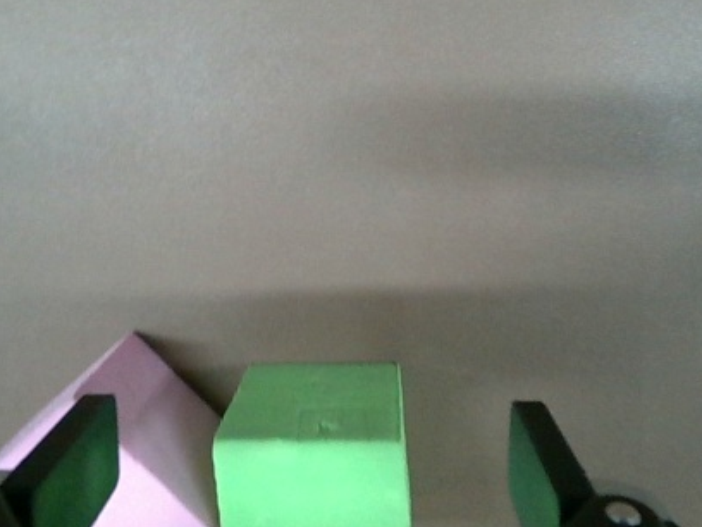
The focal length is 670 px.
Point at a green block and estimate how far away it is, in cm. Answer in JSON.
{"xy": [310, 464], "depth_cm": 20.5}
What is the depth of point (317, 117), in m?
0.25
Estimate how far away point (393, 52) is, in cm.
24.8
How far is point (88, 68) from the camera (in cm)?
25.1
